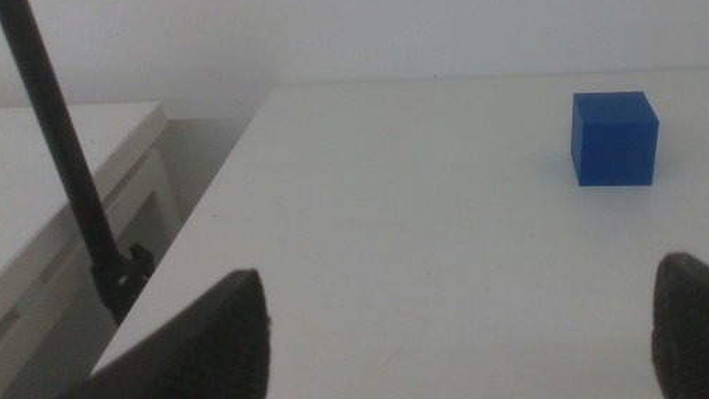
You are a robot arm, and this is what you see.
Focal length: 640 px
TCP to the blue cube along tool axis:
31.6 cm
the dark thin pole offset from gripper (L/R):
Left by 25.6 cm
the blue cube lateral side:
Right
